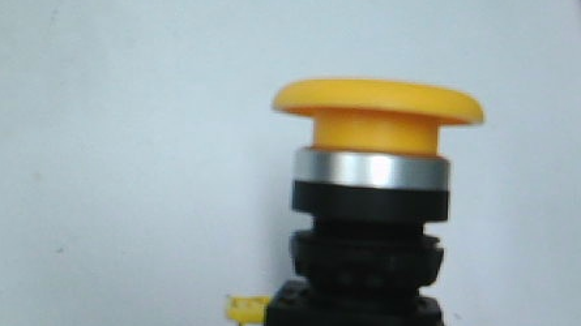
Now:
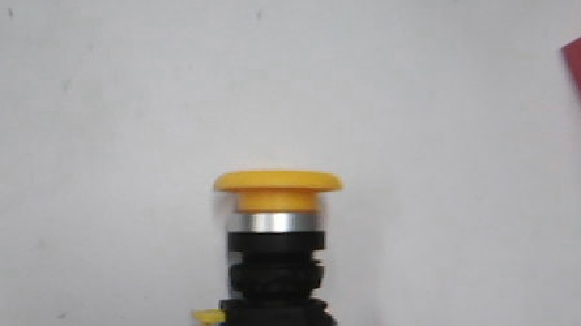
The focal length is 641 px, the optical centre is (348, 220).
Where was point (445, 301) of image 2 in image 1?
[460, 236]
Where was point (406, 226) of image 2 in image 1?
hidden
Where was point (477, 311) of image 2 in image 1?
[493, 245]
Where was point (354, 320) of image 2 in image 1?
hidden
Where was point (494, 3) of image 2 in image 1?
out of view
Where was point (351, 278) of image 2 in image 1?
hidden
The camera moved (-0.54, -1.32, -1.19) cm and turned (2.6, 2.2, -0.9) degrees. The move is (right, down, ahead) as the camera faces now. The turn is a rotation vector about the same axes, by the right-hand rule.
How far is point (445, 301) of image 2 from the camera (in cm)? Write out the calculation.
Match in image 1: (460, 236)
Lens distortion: small
Corrected for the turn = (460, 236) rotated by (-2.6, -2.2, 0.9) degrees = (435, 267)
Disparity in y = 267 − 301 = -34 px
Pixels from centre = 267 − 220 = 47 px
Depth = (focal length × move down − pixels from centre × move ahead) / disparity = (641 × (-1.32) − 47 × (-1.19)) / (-34) = (-846.12 − (-55.93)) / (-34) = -790.19 / (-34) = 23.2 cm
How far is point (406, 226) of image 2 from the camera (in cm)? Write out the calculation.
Match in image 1: hidden, so can't triangulate
Estimated depth ≈ 22.3 cm
